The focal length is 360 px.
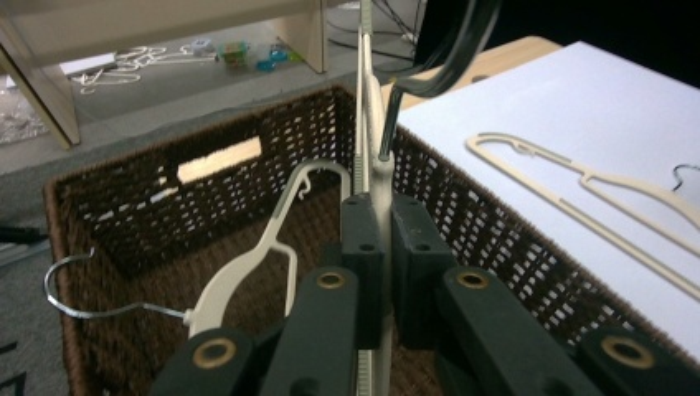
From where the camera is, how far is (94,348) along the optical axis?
0.19 meters

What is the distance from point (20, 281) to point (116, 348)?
1179 mm

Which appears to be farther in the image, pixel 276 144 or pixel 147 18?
pixel 147 18

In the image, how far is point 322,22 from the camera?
5.151 ft

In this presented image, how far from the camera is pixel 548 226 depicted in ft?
1.27

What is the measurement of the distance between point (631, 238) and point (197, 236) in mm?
453

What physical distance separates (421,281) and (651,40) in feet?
4.07

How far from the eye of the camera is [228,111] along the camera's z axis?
154.2 cm

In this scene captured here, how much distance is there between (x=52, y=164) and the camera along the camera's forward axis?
4.260 feet

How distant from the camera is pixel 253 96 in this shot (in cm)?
162.3

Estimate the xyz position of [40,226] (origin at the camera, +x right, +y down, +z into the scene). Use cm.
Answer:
(-97.6, 9.0, 111.8)

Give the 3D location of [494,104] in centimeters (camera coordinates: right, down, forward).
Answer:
(21.7, -14.1, 53.8)

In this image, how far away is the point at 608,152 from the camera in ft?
1.55

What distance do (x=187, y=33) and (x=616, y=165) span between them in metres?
1.43

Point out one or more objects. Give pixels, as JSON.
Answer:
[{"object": "silver wire hook", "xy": [81, 314]}]

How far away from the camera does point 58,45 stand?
3.795ft

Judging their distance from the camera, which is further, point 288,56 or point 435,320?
point 288,56

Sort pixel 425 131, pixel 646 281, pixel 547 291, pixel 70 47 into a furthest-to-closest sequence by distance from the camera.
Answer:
pixel 70 47 → pixel 425 131 → pixel 646 281 → pixel 547 291
